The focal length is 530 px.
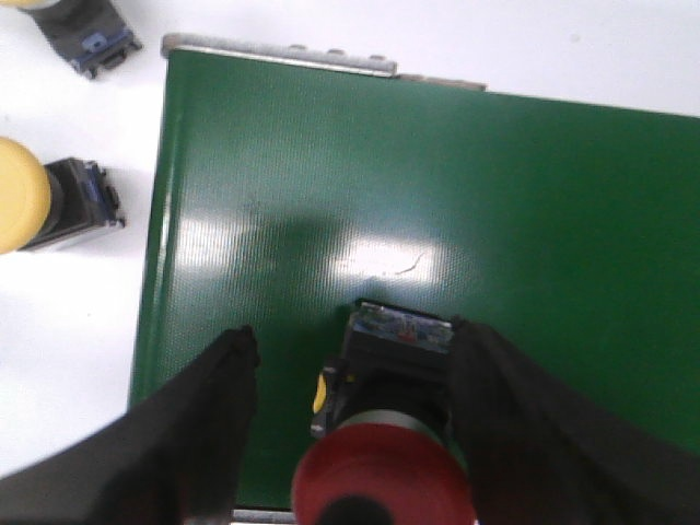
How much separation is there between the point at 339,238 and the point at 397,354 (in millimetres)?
52

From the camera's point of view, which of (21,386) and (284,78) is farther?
(21,386)

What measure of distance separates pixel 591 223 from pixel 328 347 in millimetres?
104

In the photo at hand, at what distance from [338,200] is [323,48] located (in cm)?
10.4

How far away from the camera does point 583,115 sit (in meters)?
0.193

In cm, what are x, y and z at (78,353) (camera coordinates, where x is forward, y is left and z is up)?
(24.4, 12.3, -5.2)

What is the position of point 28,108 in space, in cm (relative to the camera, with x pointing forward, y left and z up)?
(24.3, 14.5, 5.8)

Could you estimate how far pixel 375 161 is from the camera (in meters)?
0.188

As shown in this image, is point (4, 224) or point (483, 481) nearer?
point (483, 481)

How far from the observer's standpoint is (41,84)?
0.244 m

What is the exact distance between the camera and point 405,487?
3.88 inches

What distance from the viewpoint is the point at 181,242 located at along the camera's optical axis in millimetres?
183

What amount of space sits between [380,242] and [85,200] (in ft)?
0.385

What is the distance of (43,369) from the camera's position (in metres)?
0.242

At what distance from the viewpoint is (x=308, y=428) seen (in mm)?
184

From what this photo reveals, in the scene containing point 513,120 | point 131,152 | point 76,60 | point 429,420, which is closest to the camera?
point 429,420

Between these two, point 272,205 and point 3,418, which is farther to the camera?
point 3,418

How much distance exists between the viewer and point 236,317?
184mm

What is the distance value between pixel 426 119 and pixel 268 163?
0.188ft

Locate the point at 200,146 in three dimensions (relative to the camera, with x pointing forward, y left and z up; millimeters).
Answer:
(183, 51, 31)

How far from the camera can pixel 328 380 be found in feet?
0.501

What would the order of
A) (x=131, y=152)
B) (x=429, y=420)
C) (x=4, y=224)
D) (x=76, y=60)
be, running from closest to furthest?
(x=429, y=420) < (x=4, y=224) < (x=76, y=60) < (x=131, y=152)

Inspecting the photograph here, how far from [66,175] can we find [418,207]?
0.134 metres
